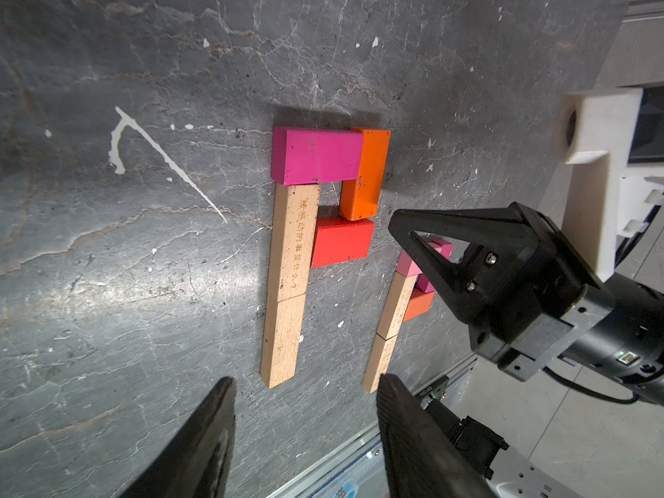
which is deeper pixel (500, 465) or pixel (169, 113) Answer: pixel (500, 465)
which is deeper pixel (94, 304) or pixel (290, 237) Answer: pixel (290, 237)
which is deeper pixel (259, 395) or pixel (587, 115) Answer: pixel (259, 395)
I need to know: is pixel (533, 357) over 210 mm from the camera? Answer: No.
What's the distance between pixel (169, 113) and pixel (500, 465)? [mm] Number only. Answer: 577
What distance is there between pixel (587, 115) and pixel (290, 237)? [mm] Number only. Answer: 162
